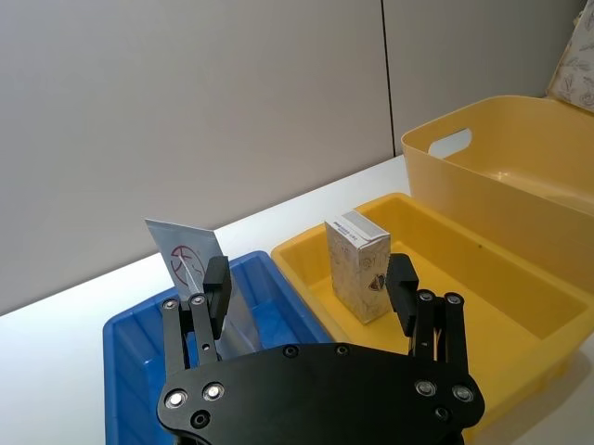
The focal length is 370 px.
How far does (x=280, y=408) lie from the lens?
4.11 inches

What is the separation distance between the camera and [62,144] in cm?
44.3

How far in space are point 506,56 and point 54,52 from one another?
75.3cm

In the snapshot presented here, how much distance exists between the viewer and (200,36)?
1.518 ft

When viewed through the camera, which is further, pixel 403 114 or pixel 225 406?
pixel 403 114

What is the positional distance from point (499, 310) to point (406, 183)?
11.65 inches

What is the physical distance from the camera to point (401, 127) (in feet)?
2.207

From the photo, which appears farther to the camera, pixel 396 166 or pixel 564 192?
pixel 396 166

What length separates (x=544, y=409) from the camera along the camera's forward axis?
0.937 ft

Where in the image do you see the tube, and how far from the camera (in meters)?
[186, 256], 0.273 meters

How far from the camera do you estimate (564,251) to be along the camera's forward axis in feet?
1.012

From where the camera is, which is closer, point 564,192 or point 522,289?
point 522,289

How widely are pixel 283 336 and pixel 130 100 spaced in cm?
34.5

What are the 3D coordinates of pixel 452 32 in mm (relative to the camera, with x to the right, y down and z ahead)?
(270, -330, 624)

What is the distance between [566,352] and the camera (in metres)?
0.247

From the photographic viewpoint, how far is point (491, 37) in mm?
665

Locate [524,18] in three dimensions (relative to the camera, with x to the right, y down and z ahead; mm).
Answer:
(429, -387, 678)

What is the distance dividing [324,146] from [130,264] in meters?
0.360
